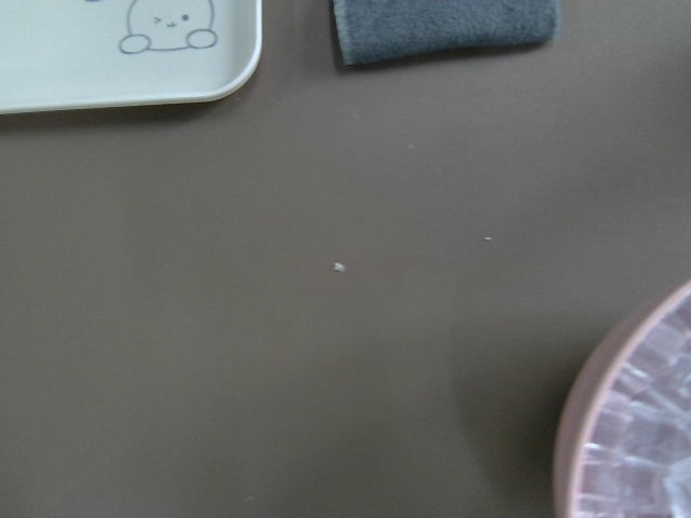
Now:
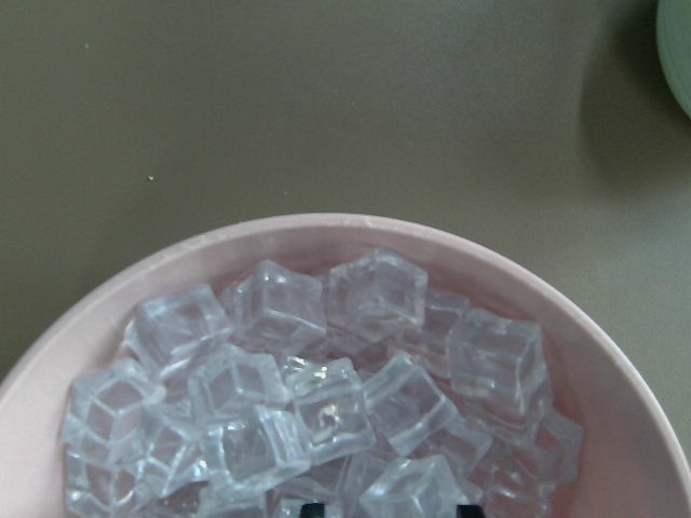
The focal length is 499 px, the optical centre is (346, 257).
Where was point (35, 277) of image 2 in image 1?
[414, 339]
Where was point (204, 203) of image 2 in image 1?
[535, 249]
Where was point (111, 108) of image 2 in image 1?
[440, 191]
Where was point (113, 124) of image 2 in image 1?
[445, 203]
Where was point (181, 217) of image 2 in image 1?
[520, 265]
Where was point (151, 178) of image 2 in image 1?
[488, 238]
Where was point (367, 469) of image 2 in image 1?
out of view
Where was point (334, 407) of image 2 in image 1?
out of view
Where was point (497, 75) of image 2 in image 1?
out of view
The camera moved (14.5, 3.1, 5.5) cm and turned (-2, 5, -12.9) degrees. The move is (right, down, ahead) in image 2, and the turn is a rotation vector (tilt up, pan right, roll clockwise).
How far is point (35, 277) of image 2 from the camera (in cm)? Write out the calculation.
In image 1: (414, 339)
Lens distortion: small
Corrected for the turn = (414, 339) rotated by (2, -5, 12.9) degrees = (352, 329)
Parallax in x = 352 − 35 = 317 px
Pixels from centre = 352 − 346 = 6 px
Depth = (focal length × move right − pixels from centre × move ahead) / parallax = (499 × 14.5 − 6 × 5.5) / 317 = (7235.5 − 33) / 317 = 7202.5 / 317 = 22.7 cm
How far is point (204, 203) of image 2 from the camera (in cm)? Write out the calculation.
In image 1: (535, 249)
Lens distortion: small
Corrected for the turn = (535, 249) rotated by (2, -5, 12.9) degrees = (486, 269)
Parallax in x = 486 − 204 = 282 px
Pixels from centre = 486 − 346 = 140 px
Depth = (focal length × move right − pixels from centre × move ahead) / parallax = (499 × 14.5 − 140 × 5.5) / 282 = (7235.5 − 770) / 282 = 6465.5 / 282 = 22.9 cm
